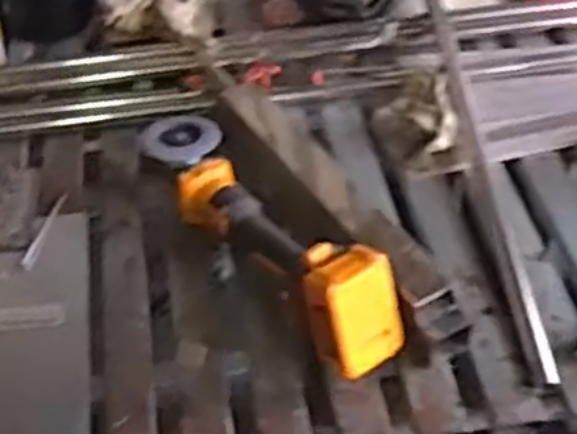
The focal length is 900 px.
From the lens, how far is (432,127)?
3.741 feet

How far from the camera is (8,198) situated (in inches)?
43.53

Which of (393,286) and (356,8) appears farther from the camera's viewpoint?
(356,8)

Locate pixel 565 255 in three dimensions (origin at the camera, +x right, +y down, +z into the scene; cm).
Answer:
(31.2, 4.2, 104.5)

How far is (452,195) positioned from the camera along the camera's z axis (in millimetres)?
1136

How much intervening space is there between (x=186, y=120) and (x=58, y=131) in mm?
231

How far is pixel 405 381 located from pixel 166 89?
543 mm

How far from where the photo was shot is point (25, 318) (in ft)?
3.295

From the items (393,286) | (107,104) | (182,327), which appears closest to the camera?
(393,286)

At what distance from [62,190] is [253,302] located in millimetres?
297

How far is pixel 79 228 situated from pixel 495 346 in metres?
0.495

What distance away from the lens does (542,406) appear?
921 mm

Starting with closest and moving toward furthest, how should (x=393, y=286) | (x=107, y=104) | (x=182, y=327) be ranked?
1. (x=393, y=286)
2. (x=182, y=327)
3. (x=107, y=104)

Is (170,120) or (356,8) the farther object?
(356,8)

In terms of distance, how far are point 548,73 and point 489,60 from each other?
0.265 ft

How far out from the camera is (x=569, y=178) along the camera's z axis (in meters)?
1.121

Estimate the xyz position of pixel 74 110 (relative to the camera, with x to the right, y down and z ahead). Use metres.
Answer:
(-0.297, -0.148, 1.223)

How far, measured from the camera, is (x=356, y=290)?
87.6 cm

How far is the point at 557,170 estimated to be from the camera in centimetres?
113.1

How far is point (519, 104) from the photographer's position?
120.1 centimetres

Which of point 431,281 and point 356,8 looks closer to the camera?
point 431,281

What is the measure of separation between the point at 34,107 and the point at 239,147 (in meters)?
0.317

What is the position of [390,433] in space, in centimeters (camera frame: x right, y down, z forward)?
(9.9, 21.1, 90.8)
